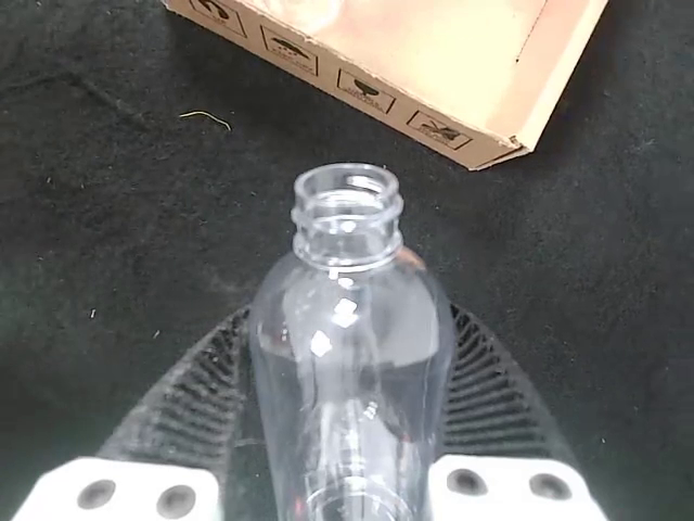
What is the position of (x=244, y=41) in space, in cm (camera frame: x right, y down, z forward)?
(-4.1, -8.9, 20.6)

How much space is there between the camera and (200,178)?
215mm

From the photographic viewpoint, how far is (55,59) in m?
0.211

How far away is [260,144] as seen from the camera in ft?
0.709

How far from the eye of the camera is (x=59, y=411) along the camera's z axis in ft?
0.698

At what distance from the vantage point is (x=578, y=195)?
22.5 centimetres

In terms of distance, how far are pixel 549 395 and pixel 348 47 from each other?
17.9cm

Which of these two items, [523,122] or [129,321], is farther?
[129,321]

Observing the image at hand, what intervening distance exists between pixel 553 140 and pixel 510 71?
0.037 meters

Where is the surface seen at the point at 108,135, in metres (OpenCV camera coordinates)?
(-0.100, -0.052, 0.213)

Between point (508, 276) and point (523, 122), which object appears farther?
point (508, 276)

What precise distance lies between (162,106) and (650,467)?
0.274m

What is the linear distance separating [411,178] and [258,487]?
160 millimetres

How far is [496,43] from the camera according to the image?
22.2cm

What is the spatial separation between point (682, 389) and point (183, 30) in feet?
0.909

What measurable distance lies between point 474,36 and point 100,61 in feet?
0.538

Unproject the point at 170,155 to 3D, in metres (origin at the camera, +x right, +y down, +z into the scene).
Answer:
(-0.074, -0.043, 0.214)

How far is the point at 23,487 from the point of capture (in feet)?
0.698

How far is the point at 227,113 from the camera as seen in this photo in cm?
21.5

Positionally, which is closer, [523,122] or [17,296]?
[523,122]

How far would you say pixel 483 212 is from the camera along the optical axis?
0.729 feet
